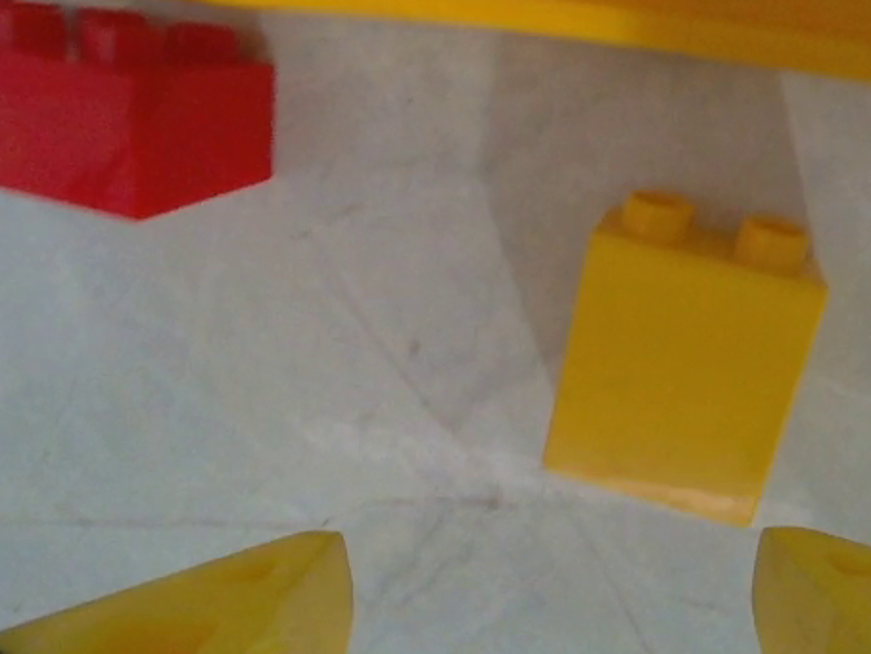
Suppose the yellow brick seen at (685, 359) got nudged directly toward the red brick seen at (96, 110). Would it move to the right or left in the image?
left
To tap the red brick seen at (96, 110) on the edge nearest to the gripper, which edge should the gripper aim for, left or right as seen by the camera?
right
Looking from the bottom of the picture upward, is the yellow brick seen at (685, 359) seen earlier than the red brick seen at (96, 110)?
yes
